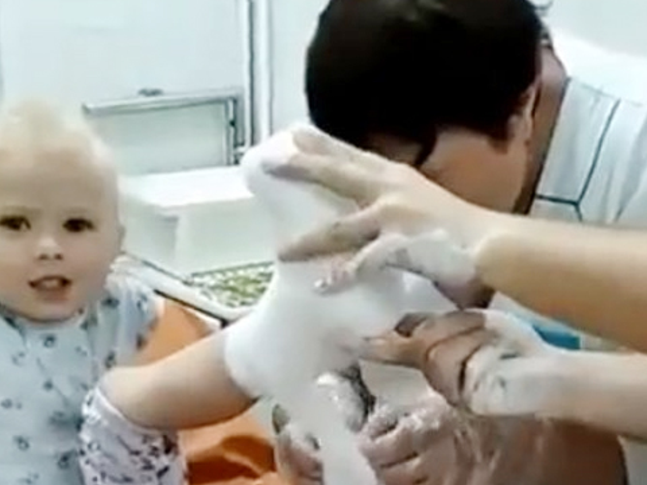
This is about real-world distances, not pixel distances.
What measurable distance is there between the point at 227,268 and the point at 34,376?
2.81ft

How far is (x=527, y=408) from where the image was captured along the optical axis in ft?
3.38

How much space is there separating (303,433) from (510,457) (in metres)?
0.18

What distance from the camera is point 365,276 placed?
955 mm

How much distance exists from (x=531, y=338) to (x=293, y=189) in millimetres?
236

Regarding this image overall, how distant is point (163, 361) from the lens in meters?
1.30

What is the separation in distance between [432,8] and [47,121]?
1.83 ft

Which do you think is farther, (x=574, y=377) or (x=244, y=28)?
(x=244, y=28)

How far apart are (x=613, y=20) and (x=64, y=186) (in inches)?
27.7

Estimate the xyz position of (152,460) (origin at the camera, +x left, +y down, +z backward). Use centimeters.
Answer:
(17, 21, -136)

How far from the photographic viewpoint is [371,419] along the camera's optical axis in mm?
1170

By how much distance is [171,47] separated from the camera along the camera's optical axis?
2.64 m

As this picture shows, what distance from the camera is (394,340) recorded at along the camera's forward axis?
1044 mm

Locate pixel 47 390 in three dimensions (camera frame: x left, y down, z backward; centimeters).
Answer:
(29, 15, -146)

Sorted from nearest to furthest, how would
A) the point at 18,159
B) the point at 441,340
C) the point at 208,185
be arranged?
the point at 441,340, the point at 18,159, the point at 208,185

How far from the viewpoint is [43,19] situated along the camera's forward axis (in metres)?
2.59

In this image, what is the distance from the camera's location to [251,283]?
7.21 ft

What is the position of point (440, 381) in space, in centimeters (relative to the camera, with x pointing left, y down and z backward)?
(-8, 10, -101)

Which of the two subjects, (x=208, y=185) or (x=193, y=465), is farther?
(x=208, y=185)

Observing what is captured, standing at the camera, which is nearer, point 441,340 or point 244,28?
point 441,340

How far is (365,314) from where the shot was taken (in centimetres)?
102

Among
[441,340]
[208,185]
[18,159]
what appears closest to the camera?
[441,340]

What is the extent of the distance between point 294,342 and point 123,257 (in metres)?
0.63
